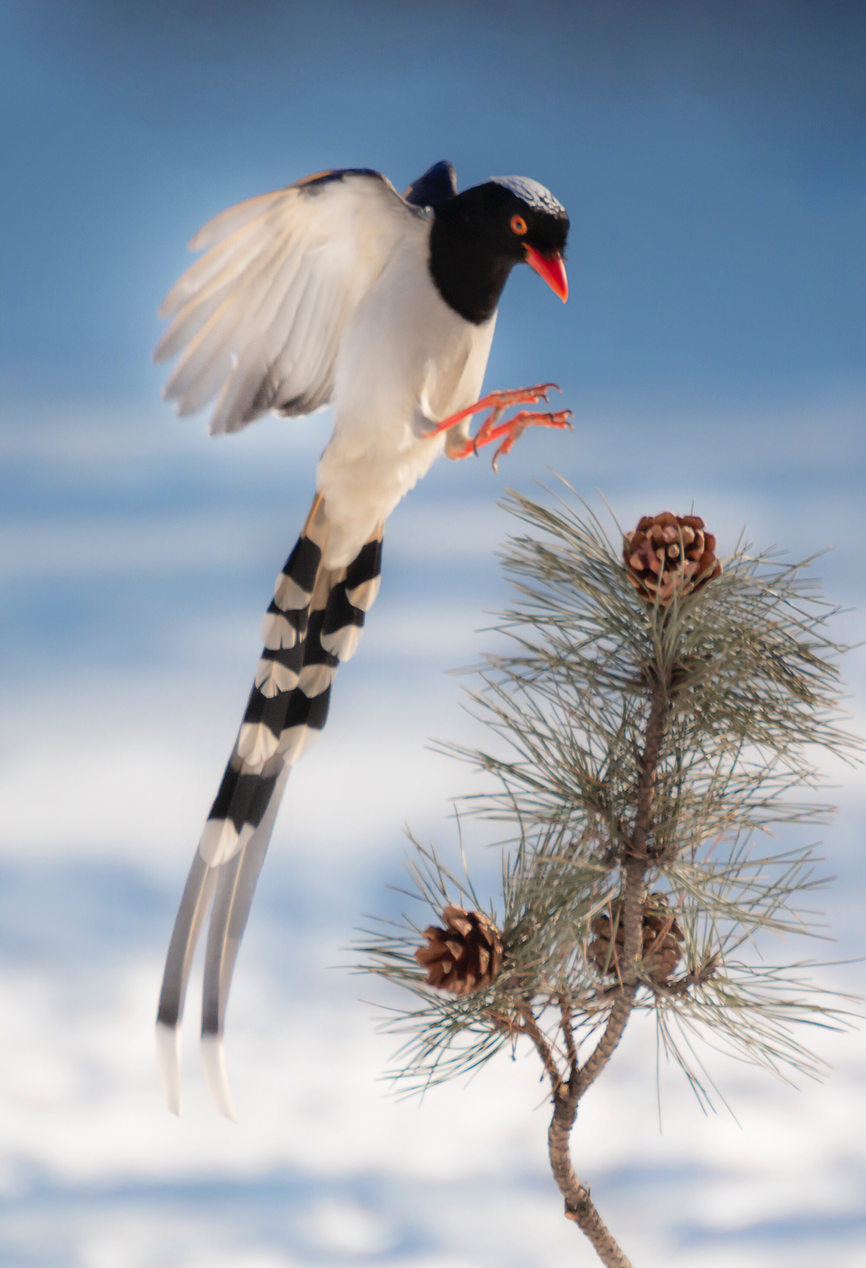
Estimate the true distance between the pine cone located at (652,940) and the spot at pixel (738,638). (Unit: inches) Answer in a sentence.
Measured in 3D, the distance from the pine cone located at (652,940) to the spot at pixel (738,638) is 7.9 inches.
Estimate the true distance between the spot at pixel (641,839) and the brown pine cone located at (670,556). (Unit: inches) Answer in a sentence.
Measured in 3D, the distance from the spot at pixel (641,839) to the brown pine cone located at (670,556) is 6.6 inches.
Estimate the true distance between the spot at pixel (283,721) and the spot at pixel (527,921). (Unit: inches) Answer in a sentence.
Measured in 3D, the distance from the spot at pixel (283,721) to the spot at pixel (527,921) is 9.8 inches.
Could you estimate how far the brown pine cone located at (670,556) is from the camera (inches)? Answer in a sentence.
From the look of it, the brown pine cone located at (670,556) is 29.9 inches from the camera.
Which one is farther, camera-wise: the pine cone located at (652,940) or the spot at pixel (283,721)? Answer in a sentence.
Of the pine cone located at (652,940) and the spot at pixel (283,721), the one farther from the camera is the spot at pixel (283,721).
